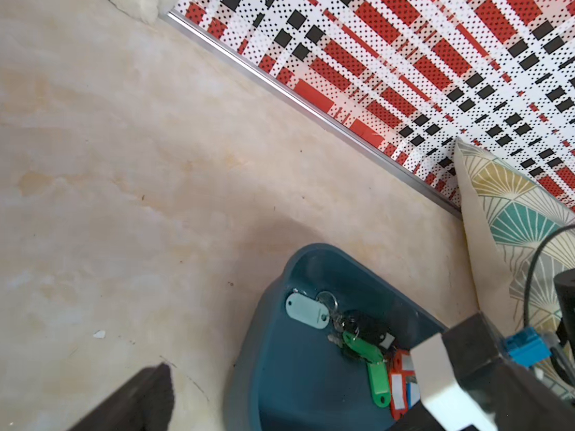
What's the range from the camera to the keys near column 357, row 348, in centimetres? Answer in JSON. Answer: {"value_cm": 35.3}
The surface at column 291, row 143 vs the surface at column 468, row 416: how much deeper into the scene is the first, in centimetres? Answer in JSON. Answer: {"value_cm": 29.0}
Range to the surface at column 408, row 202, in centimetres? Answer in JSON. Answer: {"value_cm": 55.2}
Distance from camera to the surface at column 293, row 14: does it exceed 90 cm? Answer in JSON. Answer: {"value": false}
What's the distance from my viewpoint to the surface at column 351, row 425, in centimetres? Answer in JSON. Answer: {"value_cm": 32.7}
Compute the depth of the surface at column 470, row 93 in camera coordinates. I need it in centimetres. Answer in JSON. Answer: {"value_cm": 50.7}
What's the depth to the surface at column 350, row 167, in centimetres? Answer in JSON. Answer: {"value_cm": 49.8}
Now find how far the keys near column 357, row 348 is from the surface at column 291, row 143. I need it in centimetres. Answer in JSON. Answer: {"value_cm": 24.1}
